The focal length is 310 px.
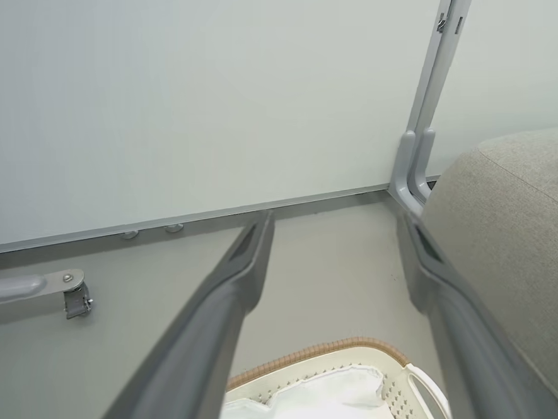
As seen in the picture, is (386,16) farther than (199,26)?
Yes

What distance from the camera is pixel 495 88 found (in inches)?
28.44

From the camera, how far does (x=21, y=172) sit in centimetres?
55.5

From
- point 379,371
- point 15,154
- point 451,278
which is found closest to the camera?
point 451,278

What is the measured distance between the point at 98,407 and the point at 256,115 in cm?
53.7

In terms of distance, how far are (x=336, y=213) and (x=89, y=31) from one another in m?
0.623

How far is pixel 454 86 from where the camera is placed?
68.8 cm

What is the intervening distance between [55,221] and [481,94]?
1.002 meters

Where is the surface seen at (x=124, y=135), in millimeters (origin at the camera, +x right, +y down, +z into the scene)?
(-261, -128, 562)

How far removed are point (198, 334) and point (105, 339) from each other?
602 millimetres

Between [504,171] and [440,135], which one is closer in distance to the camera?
[504,171]

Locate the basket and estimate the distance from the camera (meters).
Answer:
(358,358), 0.410 meters

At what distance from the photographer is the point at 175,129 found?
57.9 centimetres

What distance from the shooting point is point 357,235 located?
2.505 feet

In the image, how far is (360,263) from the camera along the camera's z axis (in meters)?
0.692

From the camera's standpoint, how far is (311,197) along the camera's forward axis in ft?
2.522

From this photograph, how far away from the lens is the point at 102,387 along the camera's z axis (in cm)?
50.5

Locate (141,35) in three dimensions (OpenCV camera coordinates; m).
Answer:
(-0.204, -0.261, 0.479)
